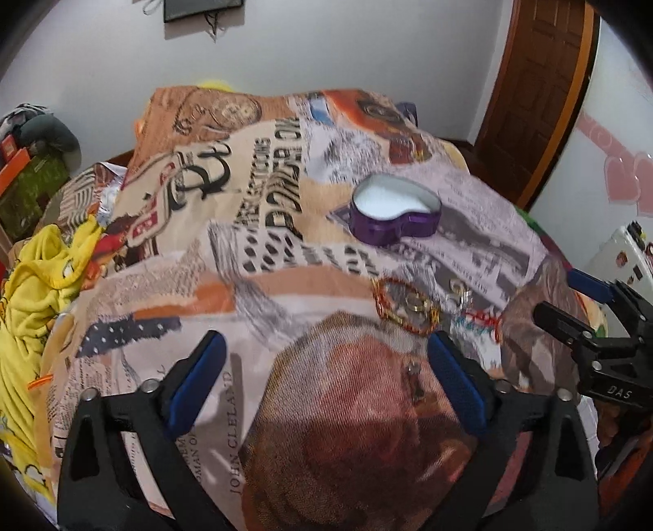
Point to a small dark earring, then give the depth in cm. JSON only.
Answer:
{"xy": [415, 378], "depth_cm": 13.8}

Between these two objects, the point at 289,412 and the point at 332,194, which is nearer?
the point at 289,412

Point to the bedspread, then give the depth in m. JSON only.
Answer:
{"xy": [253, 229], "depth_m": 0.201}

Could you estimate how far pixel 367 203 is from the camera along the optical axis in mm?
264

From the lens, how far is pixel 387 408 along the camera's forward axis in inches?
4.80

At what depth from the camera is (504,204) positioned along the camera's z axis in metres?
0.335

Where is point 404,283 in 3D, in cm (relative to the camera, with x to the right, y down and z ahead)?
(6.7, 1.8, 21.2)

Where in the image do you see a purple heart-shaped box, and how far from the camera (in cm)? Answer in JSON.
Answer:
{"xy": [395, 213], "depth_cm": 25.4}

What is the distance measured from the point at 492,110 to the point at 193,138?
2.208 meters

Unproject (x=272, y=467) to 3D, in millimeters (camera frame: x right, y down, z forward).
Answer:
(-29, 109, 99)

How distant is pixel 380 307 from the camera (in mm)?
170

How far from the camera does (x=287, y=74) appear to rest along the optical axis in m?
1.089

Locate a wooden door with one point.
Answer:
(535, 94)

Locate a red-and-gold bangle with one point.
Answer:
(402,304)

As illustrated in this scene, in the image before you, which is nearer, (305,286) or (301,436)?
(301,436)

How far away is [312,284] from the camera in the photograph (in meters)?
0.171

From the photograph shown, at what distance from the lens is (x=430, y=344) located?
105 millimetres

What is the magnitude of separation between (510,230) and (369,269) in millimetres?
243

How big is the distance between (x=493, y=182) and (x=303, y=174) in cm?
195.0

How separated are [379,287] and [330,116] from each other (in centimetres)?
59.9

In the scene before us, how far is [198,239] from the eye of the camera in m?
0.179

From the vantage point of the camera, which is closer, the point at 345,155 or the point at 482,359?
the point at 482,359
